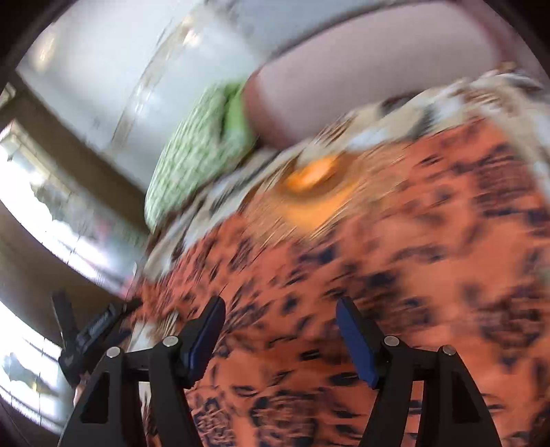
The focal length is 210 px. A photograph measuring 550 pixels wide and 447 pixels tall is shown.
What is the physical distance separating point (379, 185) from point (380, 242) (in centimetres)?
7.8

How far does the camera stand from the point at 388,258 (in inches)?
6.52

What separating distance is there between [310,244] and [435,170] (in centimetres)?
16.8

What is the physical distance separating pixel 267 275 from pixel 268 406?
0.509 ft

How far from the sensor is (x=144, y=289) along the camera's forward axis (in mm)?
532

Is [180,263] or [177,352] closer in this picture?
[177,352]

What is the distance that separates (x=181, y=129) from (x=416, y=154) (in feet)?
2.007

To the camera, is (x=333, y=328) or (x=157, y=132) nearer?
(x=333, y=328)

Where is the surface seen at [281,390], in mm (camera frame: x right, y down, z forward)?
(3, 134, 158)

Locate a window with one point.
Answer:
(41, 192)

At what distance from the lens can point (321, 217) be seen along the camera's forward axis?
25.8cm

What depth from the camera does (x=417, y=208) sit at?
171 mm

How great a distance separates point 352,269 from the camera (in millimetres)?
187

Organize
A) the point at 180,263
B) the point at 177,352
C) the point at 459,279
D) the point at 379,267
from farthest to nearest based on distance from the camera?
1. the point at 180,263
2. the point at 379,267
3. the point at 459,279
4. the point at 177,352

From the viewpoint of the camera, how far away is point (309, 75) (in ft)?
1.169

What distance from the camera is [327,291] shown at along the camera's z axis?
194 millimetres

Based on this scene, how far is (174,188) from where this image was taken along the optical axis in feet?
1.825

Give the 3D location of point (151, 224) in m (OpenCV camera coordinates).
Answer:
(-0.478, -0.070, 0.691)
